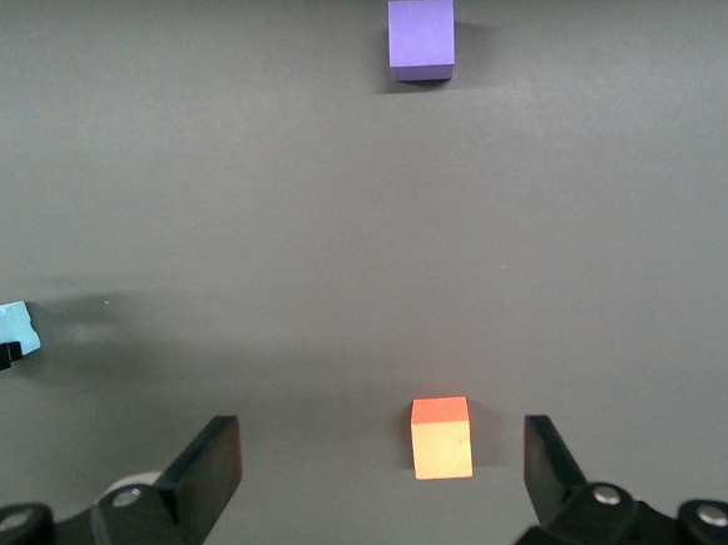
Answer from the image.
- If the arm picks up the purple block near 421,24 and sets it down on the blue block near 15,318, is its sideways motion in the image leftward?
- yes
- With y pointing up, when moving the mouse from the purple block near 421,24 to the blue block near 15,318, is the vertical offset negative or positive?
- negative
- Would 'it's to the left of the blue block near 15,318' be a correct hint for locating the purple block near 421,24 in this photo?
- no
